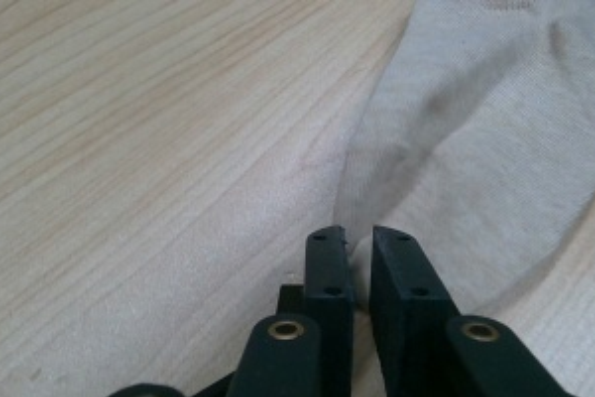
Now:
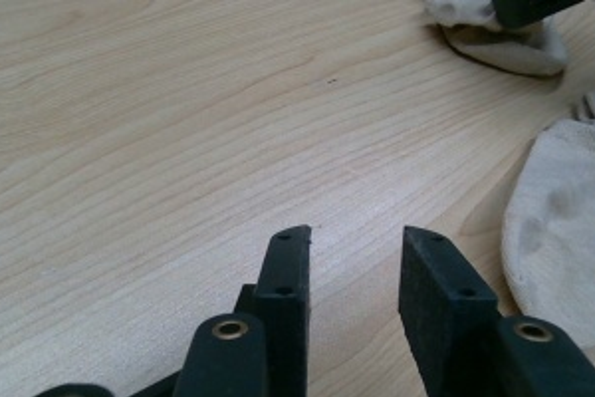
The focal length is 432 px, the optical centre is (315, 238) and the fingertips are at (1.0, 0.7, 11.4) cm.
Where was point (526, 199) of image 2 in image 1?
[384, 117]
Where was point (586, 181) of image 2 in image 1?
[479, 61]
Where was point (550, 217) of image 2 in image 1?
[423, 125]
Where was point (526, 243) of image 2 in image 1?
[383, 179]
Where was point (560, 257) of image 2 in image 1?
[434, 181]
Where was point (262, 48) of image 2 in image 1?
out of view
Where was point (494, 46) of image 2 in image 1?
out of view
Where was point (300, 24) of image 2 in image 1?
out of view
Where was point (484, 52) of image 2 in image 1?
out of view
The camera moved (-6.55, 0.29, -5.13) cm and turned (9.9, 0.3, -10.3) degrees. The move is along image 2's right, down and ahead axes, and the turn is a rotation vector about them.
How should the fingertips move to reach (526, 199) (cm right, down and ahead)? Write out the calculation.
Same point in image 1: (384, 117)
Lens distortion: small
Corrected for the turn = (384, 117) rotated by (-9.9, -0.3, 10.3) degrees = (393, 208)
Shift in x = 393 - 526 = -133 px
Pixels from centre = 393 - 315 = 78 px
Depth = (focal length * move right - pixels from centre * move ahead) / shift = (432 * (-6.55) - 78 * (-5.13)) / (-133) = (-2829.6 - (-400.14)) / (-133) = -2429.46 / (-133) = 18.3 cm
Right of the camera = (x - centre x) * depth / focal length = (526 - 315) * 18.3 / 432 = 8.9 cm
Down from the camera = (y - centre y) * depth / focal length = (199 - 238) * 18.3 / 432 = -1.7 cm
From the fingertips = (right, down, depth) - fingertips = (8.9, -1.7, 18.3) - (1.0, 0.7, 11.4) = (7.9, -2.4, 6.9) cm
Between the fingers? no
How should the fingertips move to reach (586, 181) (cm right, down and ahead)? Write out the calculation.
Same point in image 1: (479, 61)
Lens distortion: small
Corrected for the turn = (479, 61) rotated by (-9.9, -0.3, 10.3) degrees = (490, 173)
Shift in x = 490 - 586 = -96 px
Pixels from centre = 490 - 315 = 175 px
Depth = (focal length * move right - pixels from centre * move ahead) / shift = (432 * (-6.55) - 175 * (-5.13)) / (-96) = (-2829.6 - (-897.75)) / (-96) = -1931.85 / (-96) = 20.1 cm
Right of the camera = (x - centre x) * depth / focal length = (586 - 315) * 20.1 / 432 = 12.6 cm
Down from the camera = (y - centre y) * depth / focal length = (181 - 238) * 20.1 / 432 = -2.7 cm
From the fingertips = (right, down, depth) - fingertips = (12.6, -2.7, 20.1) - (1.0, 0.7, 11.4) = (11.6, -3.4, 8.7) cm
Between the fingers? no
